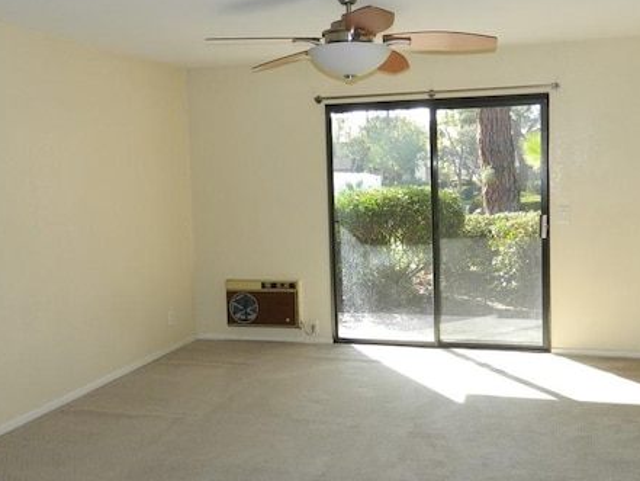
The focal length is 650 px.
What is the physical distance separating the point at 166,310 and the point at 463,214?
2482 millimetres

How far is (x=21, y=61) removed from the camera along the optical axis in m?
3.88

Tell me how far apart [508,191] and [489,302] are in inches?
34.4

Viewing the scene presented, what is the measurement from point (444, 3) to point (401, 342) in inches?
110

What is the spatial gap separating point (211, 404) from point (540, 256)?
8.45 feet

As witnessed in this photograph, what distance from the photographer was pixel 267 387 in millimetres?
4388

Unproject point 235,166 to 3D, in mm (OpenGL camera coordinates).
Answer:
(-697, 621, -5496)

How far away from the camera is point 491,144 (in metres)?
4.80

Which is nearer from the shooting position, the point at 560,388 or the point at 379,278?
the point at 560,388

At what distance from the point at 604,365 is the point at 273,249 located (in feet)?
8.93

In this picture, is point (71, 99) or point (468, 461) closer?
point (468, 461)

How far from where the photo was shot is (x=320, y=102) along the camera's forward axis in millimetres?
5175

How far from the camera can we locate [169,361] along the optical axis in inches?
201

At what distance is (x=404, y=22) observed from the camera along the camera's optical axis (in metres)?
3.80

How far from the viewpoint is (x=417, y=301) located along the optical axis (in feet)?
16.9

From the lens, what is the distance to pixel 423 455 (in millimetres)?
3224

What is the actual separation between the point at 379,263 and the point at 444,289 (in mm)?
570

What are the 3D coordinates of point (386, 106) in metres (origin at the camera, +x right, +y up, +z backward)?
(0.53, 1.05, -5.05)

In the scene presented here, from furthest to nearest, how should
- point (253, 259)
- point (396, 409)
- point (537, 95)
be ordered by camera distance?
point (253, 259)
point (537, 95)
point (396, 409)

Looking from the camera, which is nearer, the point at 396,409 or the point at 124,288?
the point at 396,409

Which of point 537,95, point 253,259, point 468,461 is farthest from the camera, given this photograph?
point 253,259

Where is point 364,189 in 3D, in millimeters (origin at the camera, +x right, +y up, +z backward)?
(365, 409, -5195)

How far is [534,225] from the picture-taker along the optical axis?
4749 millimetres
